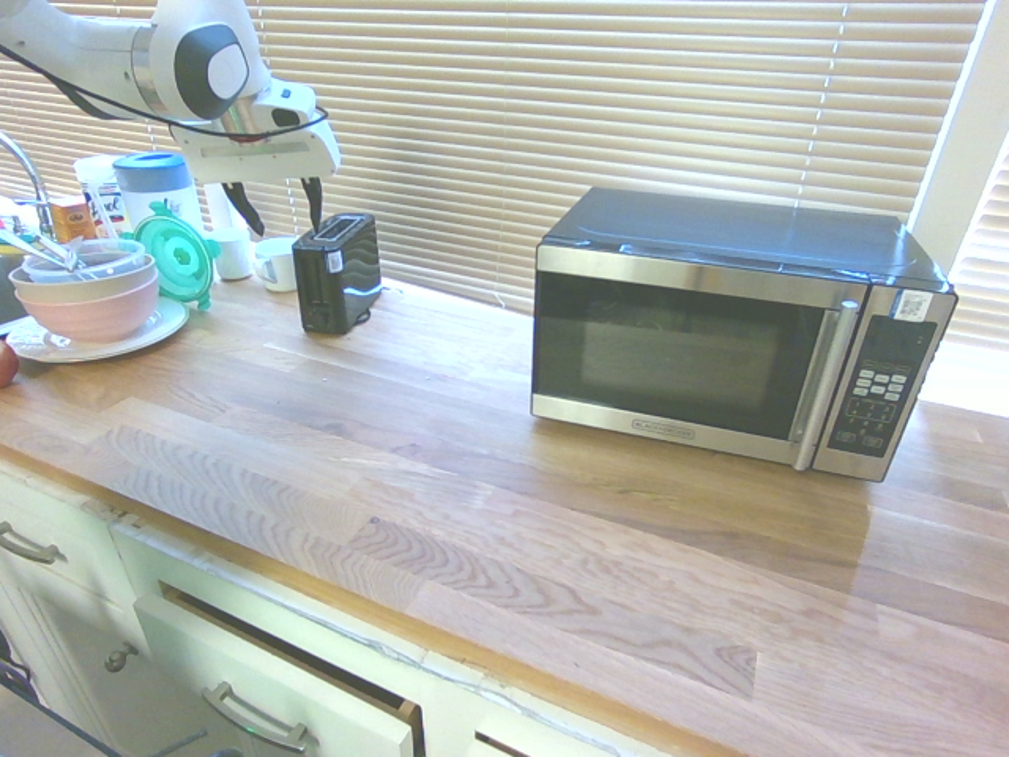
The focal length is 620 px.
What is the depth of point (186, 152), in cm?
80.4
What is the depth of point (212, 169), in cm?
82.5
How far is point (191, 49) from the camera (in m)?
0.615
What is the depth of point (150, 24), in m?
0.620
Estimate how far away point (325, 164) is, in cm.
82.7
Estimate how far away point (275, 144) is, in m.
0.804
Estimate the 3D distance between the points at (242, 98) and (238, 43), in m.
0.074
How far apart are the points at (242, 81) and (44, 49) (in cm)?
17.4
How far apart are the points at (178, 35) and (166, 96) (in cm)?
6.0
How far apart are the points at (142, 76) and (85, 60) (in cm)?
6.2
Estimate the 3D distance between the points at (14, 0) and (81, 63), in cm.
20.1
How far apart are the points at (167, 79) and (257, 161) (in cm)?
20.2
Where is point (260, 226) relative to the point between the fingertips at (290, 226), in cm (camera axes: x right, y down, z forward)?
-3.9, 0.3, -1.4
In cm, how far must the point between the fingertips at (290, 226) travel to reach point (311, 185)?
9.2
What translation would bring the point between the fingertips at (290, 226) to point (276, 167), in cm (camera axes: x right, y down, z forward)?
1.4, -5.4, -9.7
